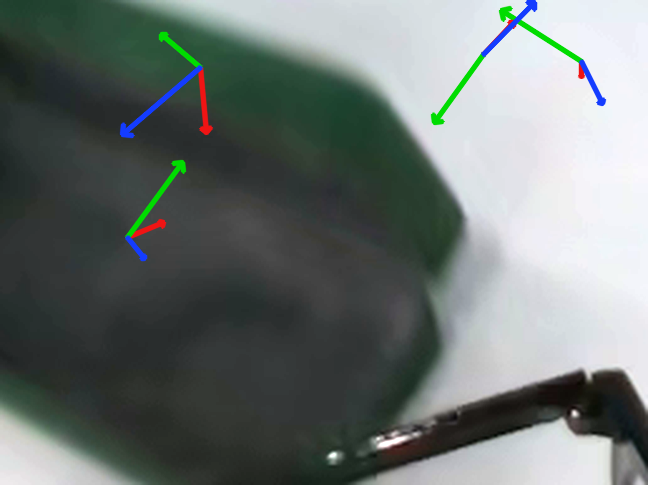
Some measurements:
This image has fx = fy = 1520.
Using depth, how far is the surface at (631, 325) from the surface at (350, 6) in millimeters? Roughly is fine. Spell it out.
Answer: One hundred twenty-eight millimetres
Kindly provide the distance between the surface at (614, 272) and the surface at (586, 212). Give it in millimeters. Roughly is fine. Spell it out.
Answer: Eighteen millimetres
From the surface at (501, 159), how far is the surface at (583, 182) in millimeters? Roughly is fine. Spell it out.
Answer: Twenty-two millimetres
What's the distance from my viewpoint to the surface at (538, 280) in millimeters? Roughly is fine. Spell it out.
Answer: Three hundred fifty-three millimetres
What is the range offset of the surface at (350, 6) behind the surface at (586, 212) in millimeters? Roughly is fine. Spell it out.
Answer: Fifty-five millimetres
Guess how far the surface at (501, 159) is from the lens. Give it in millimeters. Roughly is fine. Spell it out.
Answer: Three hundred seventy-five millimetres
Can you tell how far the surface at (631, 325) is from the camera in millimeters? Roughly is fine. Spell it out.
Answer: Three hundred forty-three millimetres
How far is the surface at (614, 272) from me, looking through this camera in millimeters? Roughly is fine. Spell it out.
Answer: Three hundred fifty-one millimetres
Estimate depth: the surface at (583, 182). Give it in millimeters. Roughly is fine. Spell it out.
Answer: Three hundred sixty-seven millimetres
